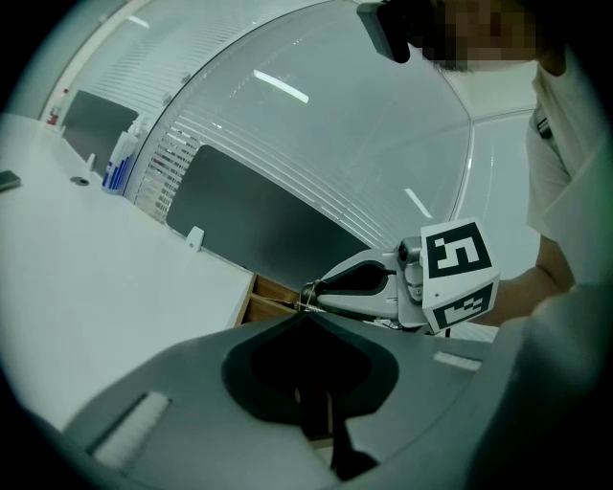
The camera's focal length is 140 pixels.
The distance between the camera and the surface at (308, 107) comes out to 14 inches.
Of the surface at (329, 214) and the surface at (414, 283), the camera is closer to the surface at (414, 283).
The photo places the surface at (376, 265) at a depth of 7 inches.
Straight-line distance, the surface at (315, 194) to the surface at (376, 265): 12 inches.
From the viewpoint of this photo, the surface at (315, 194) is 16 inches away.
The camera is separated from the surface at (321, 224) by 16 inches.
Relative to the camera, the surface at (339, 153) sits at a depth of 16 inches.
